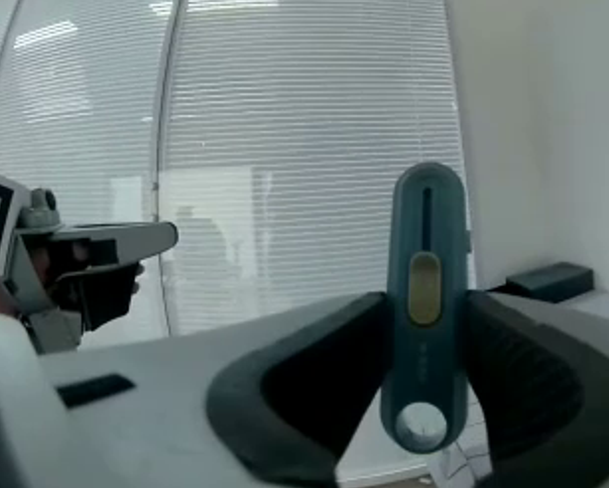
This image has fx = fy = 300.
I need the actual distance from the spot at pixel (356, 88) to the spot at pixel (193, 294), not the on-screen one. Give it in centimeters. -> 88.2 cm
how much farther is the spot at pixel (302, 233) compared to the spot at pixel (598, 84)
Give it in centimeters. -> 55.9 cm
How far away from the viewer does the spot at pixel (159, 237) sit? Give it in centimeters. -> 29.6 cm
